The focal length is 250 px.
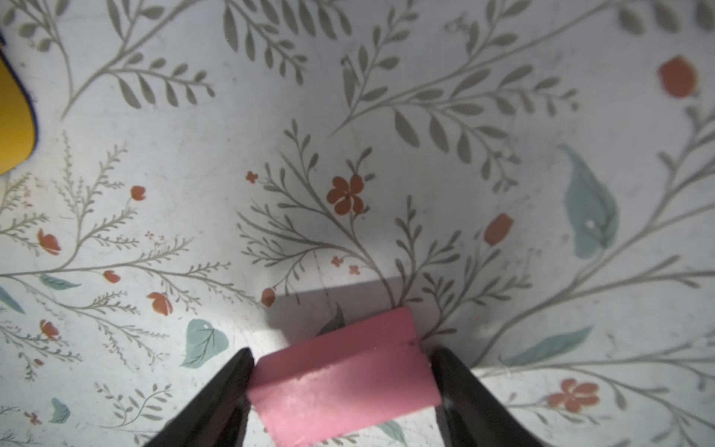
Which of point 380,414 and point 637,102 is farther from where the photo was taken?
point 380,414

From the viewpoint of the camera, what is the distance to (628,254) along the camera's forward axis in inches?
2.88

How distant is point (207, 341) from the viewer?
0.113 m

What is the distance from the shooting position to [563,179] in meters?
0.070

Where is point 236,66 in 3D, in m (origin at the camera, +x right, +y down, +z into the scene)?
(-0.033, -0.043, 0.075)

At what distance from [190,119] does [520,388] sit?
147 mm

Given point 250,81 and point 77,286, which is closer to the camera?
point 250,81

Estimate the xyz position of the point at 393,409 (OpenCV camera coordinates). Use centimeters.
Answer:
(1.5, 6.0, 8.4)

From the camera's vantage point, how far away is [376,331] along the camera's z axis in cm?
8.6

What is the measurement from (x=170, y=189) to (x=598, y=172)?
13.6cm

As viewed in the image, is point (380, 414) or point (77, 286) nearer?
point (380, 414)

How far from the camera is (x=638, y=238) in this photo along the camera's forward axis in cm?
7.1

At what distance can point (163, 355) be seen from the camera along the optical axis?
0.397 feet

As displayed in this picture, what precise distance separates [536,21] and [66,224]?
0.177 m

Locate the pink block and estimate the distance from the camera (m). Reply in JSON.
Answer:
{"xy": [344, 383], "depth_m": 0.083}

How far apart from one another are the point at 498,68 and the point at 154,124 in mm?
107

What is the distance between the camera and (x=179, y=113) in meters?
0.083

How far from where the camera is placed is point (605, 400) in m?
0.089
